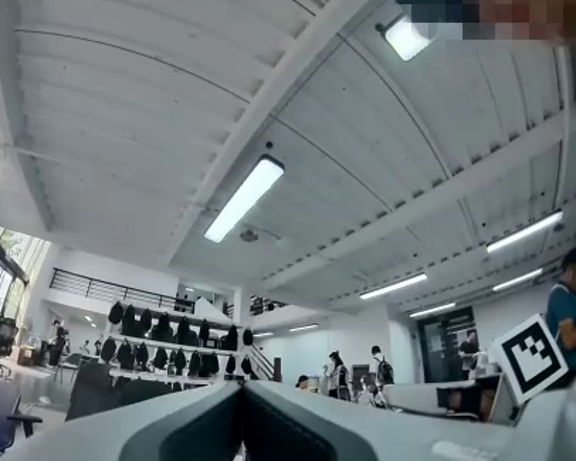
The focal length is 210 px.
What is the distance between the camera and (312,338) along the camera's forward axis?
574.6 cm

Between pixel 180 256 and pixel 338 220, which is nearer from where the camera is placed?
pixel 338 220

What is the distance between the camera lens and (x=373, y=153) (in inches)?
79.12

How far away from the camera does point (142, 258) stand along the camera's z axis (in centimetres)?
292.2

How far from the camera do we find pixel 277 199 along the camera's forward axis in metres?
2.413

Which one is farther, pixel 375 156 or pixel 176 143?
pixel 375 156

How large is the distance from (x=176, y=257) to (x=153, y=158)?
1.975 m

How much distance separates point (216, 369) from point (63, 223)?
3184 millimetres

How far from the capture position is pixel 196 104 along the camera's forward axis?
147.5 cm

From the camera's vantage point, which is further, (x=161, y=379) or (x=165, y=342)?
(x=165, y=342)

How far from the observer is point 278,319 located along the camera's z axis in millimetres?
5372

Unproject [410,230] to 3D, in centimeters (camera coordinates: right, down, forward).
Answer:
(175.7, -4.9, 301.1)

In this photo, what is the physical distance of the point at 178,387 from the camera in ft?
6.156

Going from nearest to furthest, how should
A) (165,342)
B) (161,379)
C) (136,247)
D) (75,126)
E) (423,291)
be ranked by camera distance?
(75,126) → (161,379) → (165,342) → (136,247) → (423,291)

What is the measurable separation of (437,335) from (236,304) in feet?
20.579

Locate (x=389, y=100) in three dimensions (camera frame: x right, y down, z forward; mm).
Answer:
(806, -1029, 1592)

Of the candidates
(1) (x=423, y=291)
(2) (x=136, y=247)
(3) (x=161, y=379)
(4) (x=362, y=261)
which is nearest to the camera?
(3) (x=161, y=379)

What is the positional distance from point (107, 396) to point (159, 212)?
2.109 meters

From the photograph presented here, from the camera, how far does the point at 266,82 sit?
1395 mm

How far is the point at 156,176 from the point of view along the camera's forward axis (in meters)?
1.945

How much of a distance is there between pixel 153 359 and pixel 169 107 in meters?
2.613

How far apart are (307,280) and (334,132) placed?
2.998m

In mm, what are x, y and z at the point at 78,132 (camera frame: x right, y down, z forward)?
(-1783, -1008, 1351)
